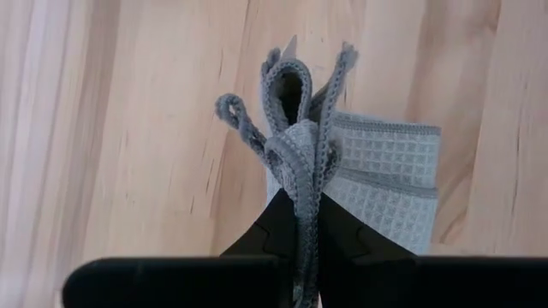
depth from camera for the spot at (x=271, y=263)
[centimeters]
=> Close to 4 centimeters.
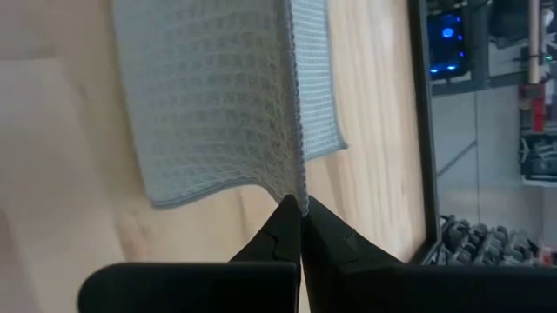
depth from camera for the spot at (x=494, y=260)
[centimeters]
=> Close to 239 centimeters.
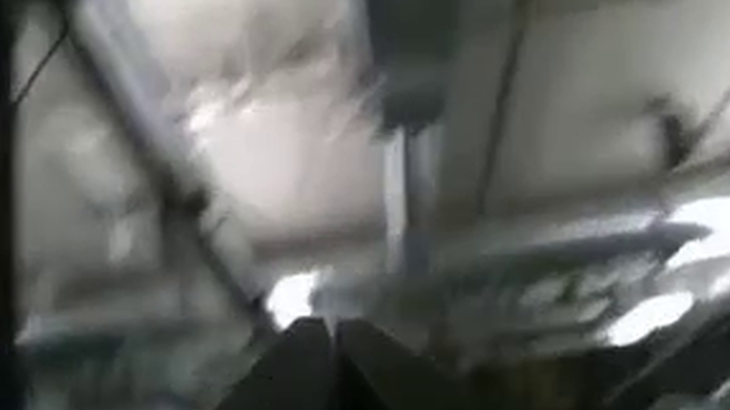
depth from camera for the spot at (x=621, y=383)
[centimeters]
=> Close to 481 centimeters.
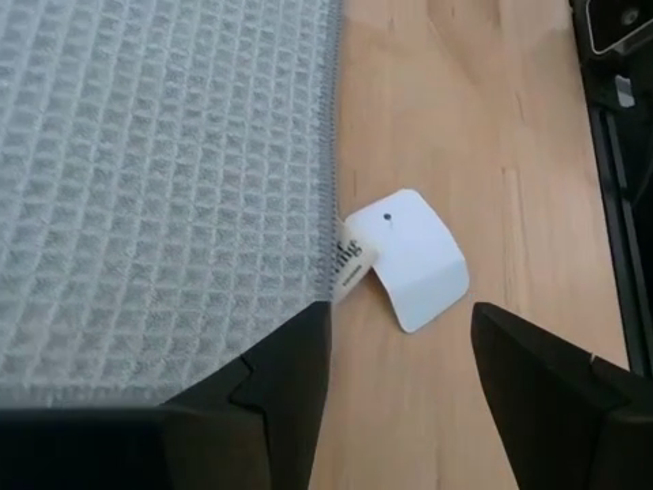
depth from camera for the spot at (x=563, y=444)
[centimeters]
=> Close to 6 centimeters.
